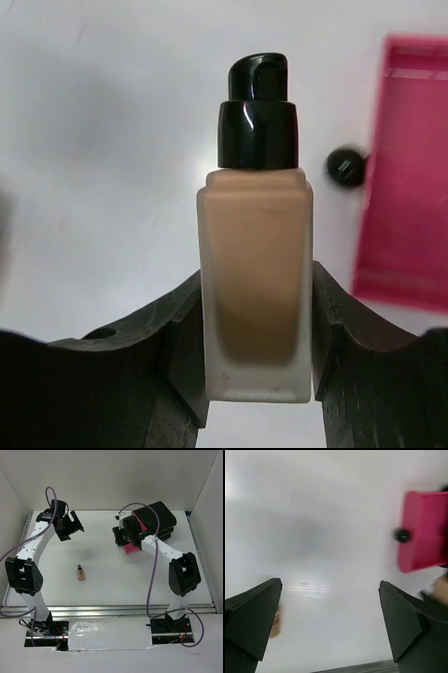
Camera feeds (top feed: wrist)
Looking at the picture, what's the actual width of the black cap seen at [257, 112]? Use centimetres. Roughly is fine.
2 centimetres.
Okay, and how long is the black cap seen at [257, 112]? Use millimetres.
33 millimetres.
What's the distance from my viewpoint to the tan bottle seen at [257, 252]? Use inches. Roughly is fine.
4 inches.
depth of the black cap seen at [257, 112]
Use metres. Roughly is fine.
0.10 metres.
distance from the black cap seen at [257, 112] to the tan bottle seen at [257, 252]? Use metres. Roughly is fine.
0.04 metres.
